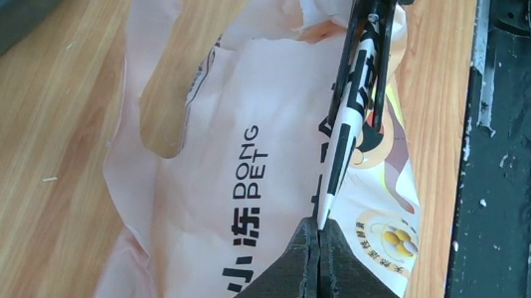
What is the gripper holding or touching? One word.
Bag

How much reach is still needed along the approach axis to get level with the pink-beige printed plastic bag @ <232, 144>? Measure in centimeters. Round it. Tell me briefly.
Estimated 4 centimetres.

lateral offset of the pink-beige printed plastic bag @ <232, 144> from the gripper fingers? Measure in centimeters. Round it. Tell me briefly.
About 4 centimetres to the left, I think.

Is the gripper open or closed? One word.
Closed

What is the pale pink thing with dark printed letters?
It is a printed plastic bag with a cut-out handle.

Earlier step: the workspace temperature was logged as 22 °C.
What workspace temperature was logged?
The logged workspace temperature was 22 °C.

